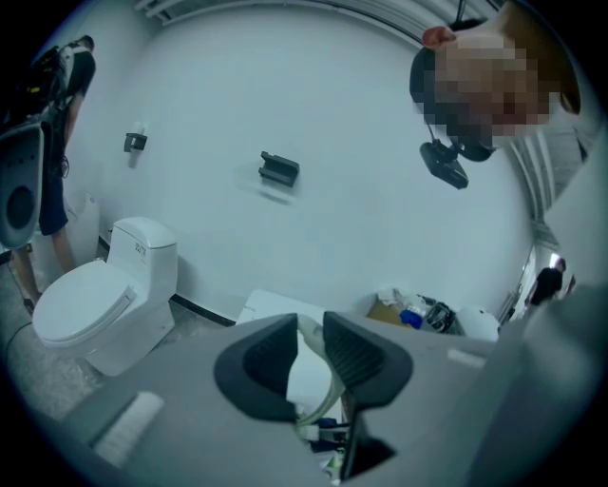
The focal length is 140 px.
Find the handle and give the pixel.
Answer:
[329, 389]

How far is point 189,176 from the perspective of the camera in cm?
63.8

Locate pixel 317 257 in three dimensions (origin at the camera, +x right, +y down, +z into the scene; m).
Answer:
(0.061, 0.075, 0.760)

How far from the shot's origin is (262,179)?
657 mm

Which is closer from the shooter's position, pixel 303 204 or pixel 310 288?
pixel 303 204

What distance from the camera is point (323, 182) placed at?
66.1 cm

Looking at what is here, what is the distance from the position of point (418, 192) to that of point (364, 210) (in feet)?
1.160

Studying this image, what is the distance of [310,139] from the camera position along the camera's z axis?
604 millimetres

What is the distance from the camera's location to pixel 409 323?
0.545 metres

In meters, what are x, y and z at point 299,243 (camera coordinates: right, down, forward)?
(-0.035, -0.002, 0.740)

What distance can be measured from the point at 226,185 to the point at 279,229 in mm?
370

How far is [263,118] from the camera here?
1.868ft

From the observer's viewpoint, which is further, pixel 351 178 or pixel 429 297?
pixel 429 297

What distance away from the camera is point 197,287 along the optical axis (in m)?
0.815

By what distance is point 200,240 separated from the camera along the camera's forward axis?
733mm

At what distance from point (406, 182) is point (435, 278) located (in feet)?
2.297

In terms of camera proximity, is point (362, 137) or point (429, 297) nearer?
point (362, 137)

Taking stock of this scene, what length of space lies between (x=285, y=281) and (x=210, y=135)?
0.924 meters
